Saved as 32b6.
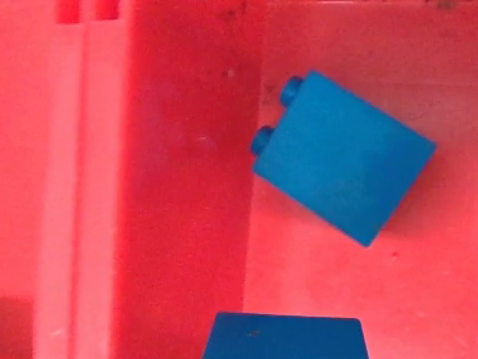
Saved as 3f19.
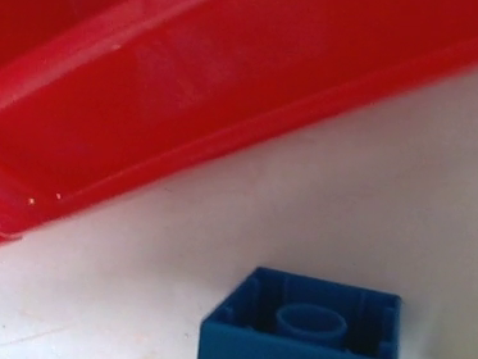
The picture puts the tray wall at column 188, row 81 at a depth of 0.066 metres.
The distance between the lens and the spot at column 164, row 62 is 0.063 metres.
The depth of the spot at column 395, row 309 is 0.094 metres.
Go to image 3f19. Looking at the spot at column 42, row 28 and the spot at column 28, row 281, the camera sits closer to the spot at column 42, row 28.
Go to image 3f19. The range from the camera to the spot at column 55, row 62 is 0.064 metres.
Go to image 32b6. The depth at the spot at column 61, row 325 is 0.108 metres.
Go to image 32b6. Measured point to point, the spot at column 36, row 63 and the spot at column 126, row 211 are 0.120 metres apart.
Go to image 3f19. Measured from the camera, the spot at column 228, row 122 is 0.073 metres away.
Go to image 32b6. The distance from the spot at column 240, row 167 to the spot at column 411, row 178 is 0.055 metres.
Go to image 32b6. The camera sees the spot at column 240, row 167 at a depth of 0.160 metres.
